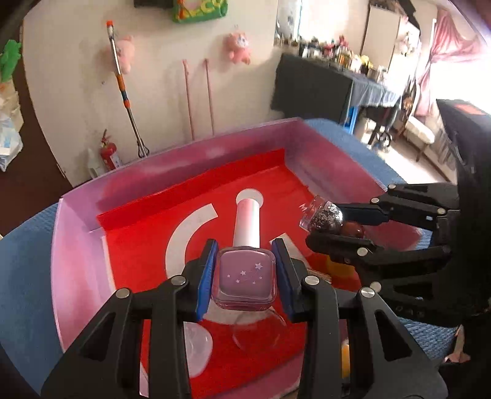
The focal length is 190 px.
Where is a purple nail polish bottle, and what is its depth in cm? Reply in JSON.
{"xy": [244, 279], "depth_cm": 8.8}
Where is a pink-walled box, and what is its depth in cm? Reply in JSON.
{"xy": [322, 173], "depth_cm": 23.5}
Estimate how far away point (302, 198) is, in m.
0.229
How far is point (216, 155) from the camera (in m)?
0.209
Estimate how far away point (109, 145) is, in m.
0.962
